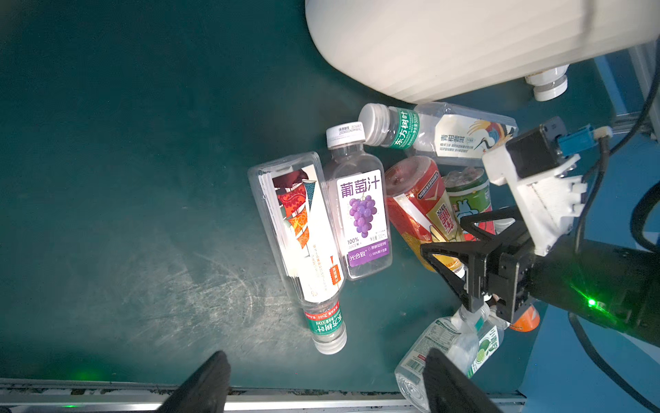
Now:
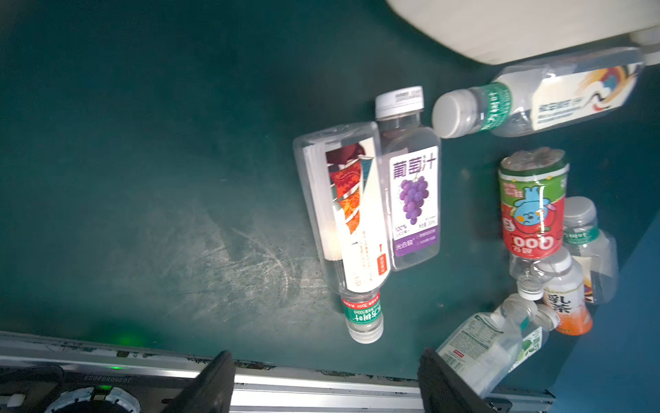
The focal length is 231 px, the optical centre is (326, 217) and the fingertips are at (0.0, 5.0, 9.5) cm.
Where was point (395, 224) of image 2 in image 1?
[347, 237]
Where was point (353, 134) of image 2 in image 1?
[300, 161]
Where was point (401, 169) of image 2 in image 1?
[348, 189]
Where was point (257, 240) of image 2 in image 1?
[220, 261]
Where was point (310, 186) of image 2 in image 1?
[268, 209]
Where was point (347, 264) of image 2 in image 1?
[302, 276]
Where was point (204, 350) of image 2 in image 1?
[168, 379]
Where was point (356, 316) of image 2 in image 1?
[319, 327]
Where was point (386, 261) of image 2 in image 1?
[339, 271]
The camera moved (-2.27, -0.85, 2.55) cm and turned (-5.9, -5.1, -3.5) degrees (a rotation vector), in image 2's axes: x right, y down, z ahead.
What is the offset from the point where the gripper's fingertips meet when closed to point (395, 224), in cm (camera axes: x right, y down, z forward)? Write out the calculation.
Match in image 1: (347, 237)
Lens distortion: small
Without the rotation = (347, 237) rotated by (5.9, 5.1, 3.5) degrees = (367, 215)
Shift in x = 367 - 395 = -28 px
Pixels from centre = 367 - 326 = 41 px
Depth = (focal length * move right - pixels from centre * move ahead) / shift = (231 * (-2.27) - 41 * 2.55) / (-28) = (-524.37 - 104.55) / (-28) = -628.92 / (-28) = 22.5 cm
Right of the camera = (x - centre x) * depth / focal length = (395 - 326) * 22.5 / 231 = 6.7 cm
Down from the camera = (y - centre y) * depth / focal length = (224 - 217) * 22.5 / 231 = 0.7 cm
From the fingertips = (right, down, depth) - fingertips = (6.7, 0.7, 22.5) - (0.0, 5.0, 9.5) = (6.7, -4.3, 13.0) cm
Between the fingers? no
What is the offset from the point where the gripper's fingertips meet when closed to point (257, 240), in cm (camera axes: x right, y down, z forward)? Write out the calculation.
Match in image 1: (220, 261)
Lens distortion: small
Without the rotation = (220, 261) rotated by (5.9, 5.1, 3.5) degrees = (243, 230)
Shift in x = 243 - 257 = -14 px
Pixels from centre = 243 - 326 = -83 px
Depth = (focal length * move right - pixels from centre * move ahead) / shift = (231 * (-2.27) - (-83) * 2.55) / (-14) = (-524.37 - (-211.65)) / (-14) = -312.72 / (-14) = 22.3 cm
Right of the camera ≈ -6.7 cm
Down from the camera ≈ 2.0 cm
From the fingertips = (right, down, depth) - fingertips = (-6.7, 2.0, 22.3) - (0.0, 5.0, 9.5) = (-6.7, -3.0, 12.8) cm
Between the fingers? no
